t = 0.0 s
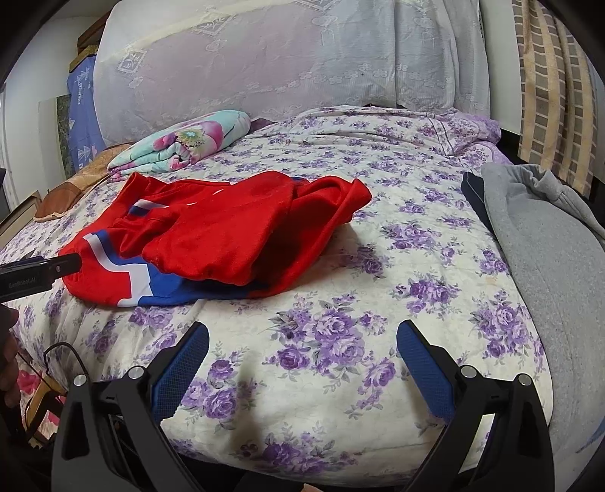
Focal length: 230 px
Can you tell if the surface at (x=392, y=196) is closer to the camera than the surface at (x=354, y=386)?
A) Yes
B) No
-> B
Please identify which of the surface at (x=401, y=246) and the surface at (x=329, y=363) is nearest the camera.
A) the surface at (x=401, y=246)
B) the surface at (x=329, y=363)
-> B
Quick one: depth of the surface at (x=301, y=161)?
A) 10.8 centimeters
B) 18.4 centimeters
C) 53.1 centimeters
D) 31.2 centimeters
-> C
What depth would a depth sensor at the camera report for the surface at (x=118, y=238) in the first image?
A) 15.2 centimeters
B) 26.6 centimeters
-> B
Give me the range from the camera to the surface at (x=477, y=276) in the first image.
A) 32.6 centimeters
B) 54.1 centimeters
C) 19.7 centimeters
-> C
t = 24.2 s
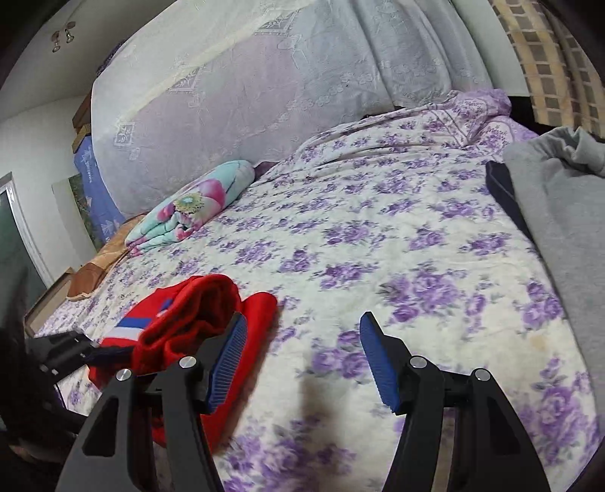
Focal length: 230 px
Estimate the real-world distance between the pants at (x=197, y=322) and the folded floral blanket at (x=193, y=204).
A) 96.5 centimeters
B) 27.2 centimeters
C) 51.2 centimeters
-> C
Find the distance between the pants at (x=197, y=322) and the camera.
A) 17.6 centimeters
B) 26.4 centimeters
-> A
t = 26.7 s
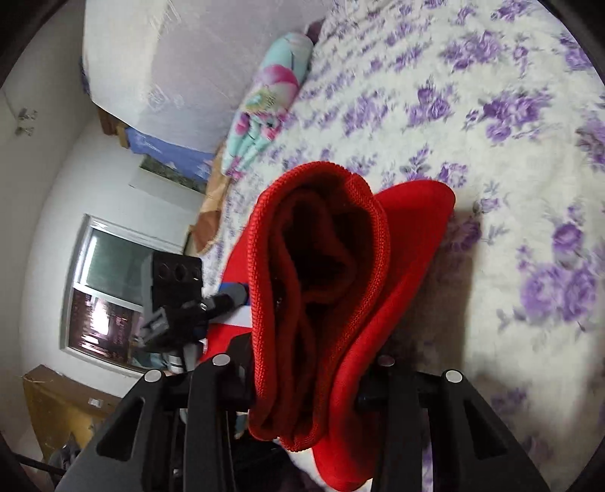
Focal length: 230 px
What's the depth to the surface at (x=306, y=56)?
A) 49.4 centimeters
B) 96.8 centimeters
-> A
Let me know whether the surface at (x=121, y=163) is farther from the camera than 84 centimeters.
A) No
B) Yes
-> B
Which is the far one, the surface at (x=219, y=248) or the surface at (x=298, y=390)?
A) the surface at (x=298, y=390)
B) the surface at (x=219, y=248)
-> B
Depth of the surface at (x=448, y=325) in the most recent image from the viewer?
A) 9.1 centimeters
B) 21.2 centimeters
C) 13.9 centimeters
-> A
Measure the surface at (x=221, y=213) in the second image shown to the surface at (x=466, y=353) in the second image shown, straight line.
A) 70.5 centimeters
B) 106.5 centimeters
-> A
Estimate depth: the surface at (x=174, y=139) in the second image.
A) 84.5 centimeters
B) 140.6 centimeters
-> A
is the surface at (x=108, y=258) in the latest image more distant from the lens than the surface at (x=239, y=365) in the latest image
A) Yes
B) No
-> A
